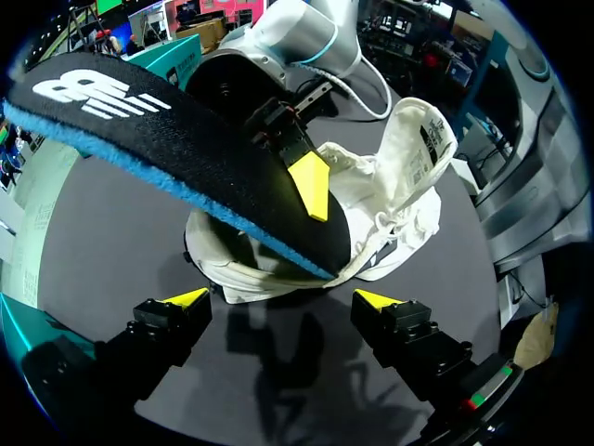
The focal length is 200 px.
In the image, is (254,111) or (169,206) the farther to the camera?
(169,206)

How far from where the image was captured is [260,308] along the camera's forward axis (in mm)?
185

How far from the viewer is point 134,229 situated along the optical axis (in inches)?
8.26

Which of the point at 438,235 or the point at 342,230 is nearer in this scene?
the point at 342,230

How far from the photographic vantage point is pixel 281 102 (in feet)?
0.459

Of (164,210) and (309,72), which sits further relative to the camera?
(309,72)

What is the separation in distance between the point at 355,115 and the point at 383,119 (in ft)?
0.234

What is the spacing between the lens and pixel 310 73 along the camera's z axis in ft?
1.450

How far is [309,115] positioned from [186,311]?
6.86 inches

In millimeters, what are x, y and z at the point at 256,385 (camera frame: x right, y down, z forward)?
(-34, 164, 146)

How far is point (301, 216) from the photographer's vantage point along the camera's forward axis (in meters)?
0.106

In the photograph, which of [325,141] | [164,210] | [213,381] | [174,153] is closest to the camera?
[174,153]

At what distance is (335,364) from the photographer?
160 mm

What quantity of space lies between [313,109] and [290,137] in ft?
0.166

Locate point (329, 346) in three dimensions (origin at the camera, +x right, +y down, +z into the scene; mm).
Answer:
(40, 127, 170)

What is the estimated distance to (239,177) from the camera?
79 millimetres

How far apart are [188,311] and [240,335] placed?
0.412ft

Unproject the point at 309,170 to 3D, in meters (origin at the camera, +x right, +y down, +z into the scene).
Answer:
(0.011, -0.031, 0.116)

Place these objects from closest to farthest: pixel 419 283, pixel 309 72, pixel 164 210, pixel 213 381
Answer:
pixel 213 381 → pixel 419 283 → pixel 164 210 → pixel 309 72

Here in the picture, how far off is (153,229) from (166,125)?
0.213m

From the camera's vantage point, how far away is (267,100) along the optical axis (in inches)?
5.66

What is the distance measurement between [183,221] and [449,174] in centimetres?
48.3

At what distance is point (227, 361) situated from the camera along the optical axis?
155mm
